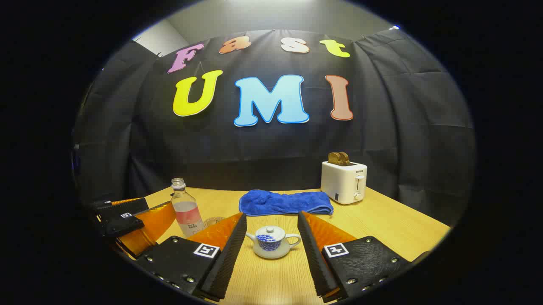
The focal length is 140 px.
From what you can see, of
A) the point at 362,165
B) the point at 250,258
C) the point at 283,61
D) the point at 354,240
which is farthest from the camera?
the point at 283,61

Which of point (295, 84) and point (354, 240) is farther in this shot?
point (295, 84)

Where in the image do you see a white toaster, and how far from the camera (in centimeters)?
(344, 182), 44.9 centimeters

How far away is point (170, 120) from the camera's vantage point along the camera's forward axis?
2.126ft

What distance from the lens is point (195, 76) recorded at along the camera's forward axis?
0.639 meters

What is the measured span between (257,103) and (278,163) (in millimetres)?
377

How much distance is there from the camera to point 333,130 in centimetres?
70.0

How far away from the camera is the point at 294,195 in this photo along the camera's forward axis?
559 mm

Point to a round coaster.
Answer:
(214, 221)

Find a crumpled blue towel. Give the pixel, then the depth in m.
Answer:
(286, 202), 0.492 m

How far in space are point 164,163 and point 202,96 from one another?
0.528 meters

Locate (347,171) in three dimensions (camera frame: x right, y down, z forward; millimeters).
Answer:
(273, 65, 441)

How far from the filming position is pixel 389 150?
0.563 metres

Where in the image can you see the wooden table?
(382, 224)

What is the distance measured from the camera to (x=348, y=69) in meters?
0.696

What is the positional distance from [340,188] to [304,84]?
66.3 centimetres

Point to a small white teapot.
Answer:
[271, 242]

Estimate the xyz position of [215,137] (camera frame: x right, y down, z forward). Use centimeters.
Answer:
(-30.6, -11.6, 68.3)

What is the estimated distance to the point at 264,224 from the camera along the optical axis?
37.0cm

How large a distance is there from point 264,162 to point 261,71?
634 millimetres

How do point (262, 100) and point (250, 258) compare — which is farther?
point (262, 100)

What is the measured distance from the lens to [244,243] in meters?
0.265
